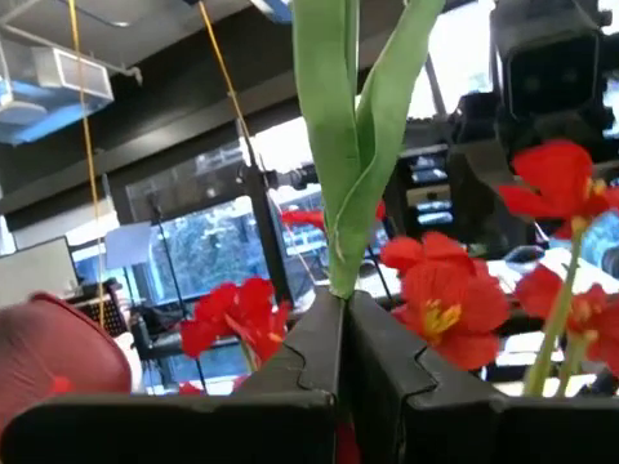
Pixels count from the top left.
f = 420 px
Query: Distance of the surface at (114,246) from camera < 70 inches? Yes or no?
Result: No
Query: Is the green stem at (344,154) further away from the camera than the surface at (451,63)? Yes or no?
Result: No
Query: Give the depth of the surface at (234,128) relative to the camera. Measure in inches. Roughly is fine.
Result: Looks like 142 inches.
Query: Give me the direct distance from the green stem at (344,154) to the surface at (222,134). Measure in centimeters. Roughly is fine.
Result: 373 centimeters or so.
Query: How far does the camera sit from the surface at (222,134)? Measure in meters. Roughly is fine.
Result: Close to 3.65 meters.
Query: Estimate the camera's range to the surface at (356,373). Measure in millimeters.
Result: Maybe 87 millimeters.
